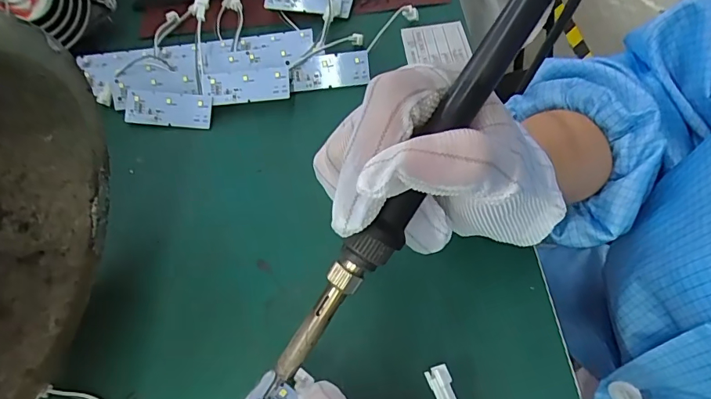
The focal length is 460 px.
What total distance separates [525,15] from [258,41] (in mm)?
255

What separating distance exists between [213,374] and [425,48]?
0.934 feet

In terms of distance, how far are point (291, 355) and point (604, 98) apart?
0.747 feet

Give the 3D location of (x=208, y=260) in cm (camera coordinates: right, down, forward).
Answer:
(-8.8, 3.7, 27.6)

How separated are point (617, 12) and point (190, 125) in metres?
1.707

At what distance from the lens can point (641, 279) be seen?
25.7 cm

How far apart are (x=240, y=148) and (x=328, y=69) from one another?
0.090 meters

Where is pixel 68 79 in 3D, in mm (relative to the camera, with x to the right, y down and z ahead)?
(-131, -55, 210)

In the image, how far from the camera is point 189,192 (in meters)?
0.307

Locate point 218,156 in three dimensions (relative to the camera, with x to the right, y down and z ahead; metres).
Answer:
(-0.095, -0.030, 0.319)

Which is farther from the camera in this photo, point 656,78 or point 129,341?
point 656,78

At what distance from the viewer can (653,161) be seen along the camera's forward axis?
257mm

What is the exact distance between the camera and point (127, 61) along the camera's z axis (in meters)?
0.368

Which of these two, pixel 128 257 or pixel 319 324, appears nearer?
pixel 319 324

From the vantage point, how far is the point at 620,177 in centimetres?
27.1

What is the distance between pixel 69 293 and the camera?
0.251m

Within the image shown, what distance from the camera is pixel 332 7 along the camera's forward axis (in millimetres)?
378

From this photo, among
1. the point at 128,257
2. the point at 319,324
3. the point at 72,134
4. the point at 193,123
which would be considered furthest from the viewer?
the point at 193,123

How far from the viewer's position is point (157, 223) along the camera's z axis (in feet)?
0.964

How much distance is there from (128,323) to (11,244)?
7.2cm

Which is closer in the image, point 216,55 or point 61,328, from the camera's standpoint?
point 61,328

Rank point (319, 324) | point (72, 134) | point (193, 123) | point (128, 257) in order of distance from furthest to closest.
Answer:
point (193, 123) > point (128, 257) > point (72, 134) > point (319, 324)

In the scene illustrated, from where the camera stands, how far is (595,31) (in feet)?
5.014
